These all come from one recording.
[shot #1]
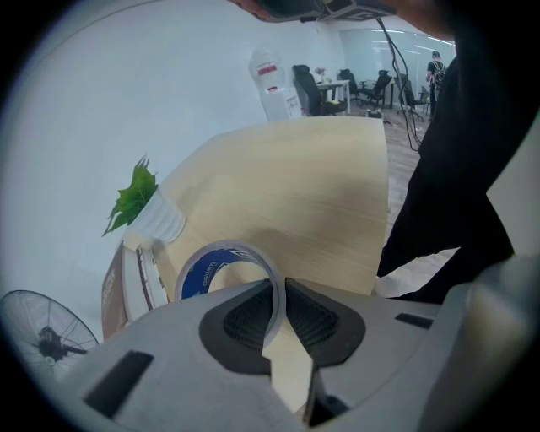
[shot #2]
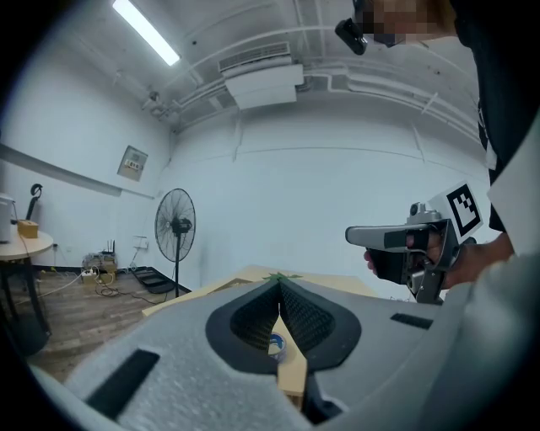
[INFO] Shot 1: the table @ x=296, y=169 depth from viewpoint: 247 millimeters.
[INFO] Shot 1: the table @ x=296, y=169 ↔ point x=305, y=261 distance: 179 millimeters.
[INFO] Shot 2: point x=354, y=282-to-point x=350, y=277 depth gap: 136 millimeters.
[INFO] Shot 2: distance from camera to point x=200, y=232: 1609 millimeters.
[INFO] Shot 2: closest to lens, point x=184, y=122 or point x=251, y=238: Point x=251, y=238.
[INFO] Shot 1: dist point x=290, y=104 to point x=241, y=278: 1619 millimeters.
